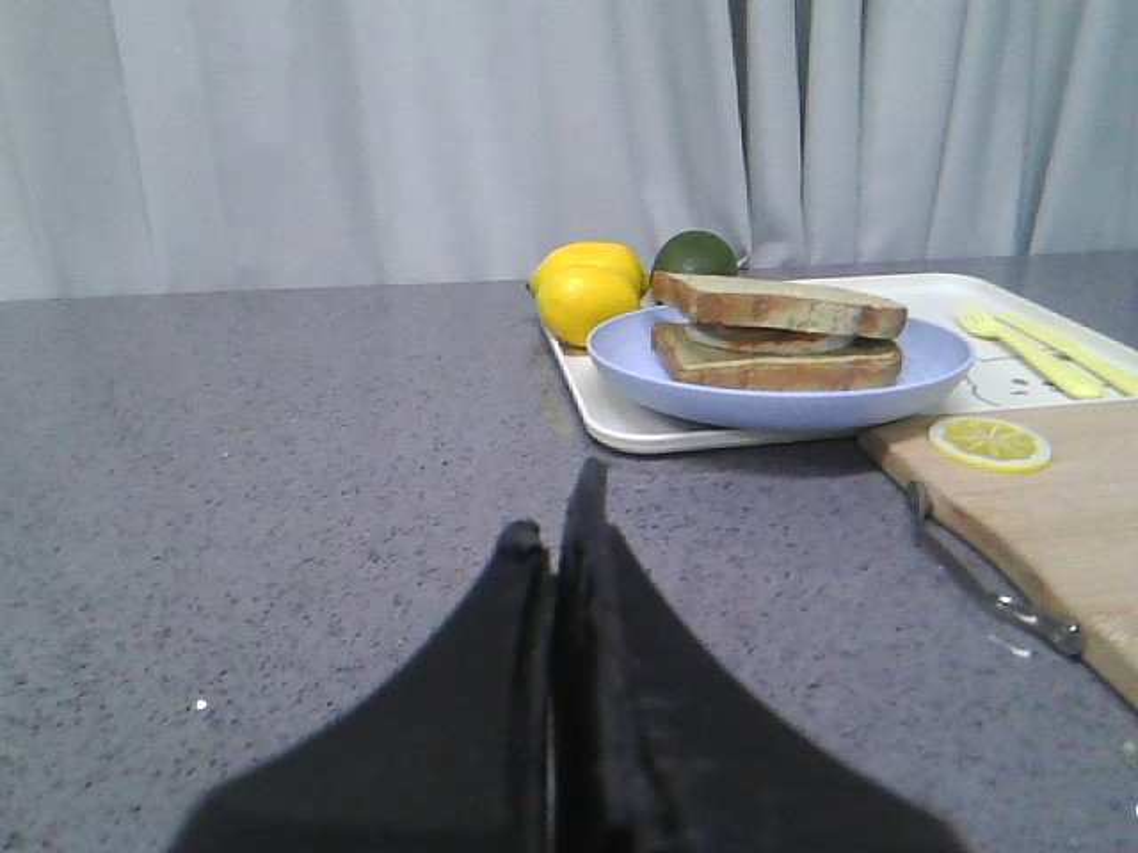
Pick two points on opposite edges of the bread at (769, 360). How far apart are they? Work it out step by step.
Physical size ≈ 14.2 cm
Edges: (657, 352), (898, 371)
Apparent size = √((898 − 657)² + (371 − 352)²) = 242 px
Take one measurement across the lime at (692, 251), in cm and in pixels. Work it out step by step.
Physical size ≈ 5.5 cm
Edges: (661, 250), (734, 253)
Apparent size = √((734 − 661)² + (253 − 250)²) = 73 px
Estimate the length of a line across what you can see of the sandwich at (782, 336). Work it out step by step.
Physical size ≈ 15.2 cm
Edges: (655, 326), (897, 345)
Apparent size = √((897 − 655)² + (345 − 326)²) = 243 px
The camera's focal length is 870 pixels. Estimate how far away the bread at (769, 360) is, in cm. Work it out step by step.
Depth = focal length × physical size / apparent size = 870 × 14.2 / 242 = 51.0 cm
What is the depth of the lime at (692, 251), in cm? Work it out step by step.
Depth = focal length × physical size / apparent size = 870 × 5.5 / 73 = 65.5 cm
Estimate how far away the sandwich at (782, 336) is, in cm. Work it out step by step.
Depth = focal length × physical size / apparent size = 870 × 15.2 / 243 = 54.4 cm
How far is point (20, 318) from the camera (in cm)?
70.8
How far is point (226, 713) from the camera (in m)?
0.308
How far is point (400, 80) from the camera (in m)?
0.721
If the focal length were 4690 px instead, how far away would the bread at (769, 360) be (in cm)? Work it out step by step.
Depth = focal length × physical size / apparent size = 4690 × 14.2 / 242 = 275.2 cm
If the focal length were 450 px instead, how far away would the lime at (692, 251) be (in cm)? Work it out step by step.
Depth = focal length × physical size / apparent size = 450 × 5.5 / 73 = 33.9 cm
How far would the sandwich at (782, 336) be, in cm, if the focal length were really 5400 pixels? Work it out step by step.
Depth = focal length × physical size / apparent size = 5400 × 15.2 / 243 = 337.8 cm
